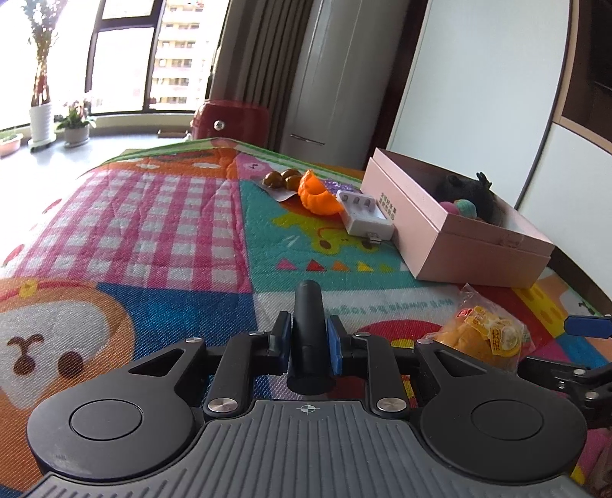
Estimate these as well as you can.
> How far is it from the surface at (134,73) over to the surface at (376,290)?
301.0 cm
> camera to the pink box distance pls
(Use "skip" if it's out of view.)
21.1 cm
